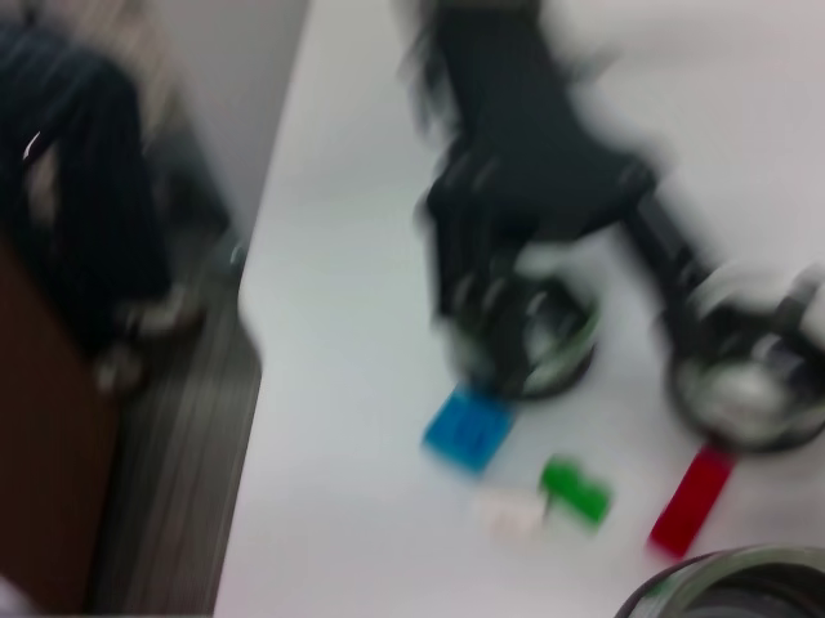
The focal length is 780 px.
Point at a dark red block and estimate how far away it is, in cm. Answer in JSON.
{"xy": [677, 527], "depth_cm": 33.1}
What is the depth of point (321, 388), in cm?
40.9
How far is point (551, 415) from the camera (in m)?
0.380
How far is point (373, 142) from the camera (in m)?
0.517
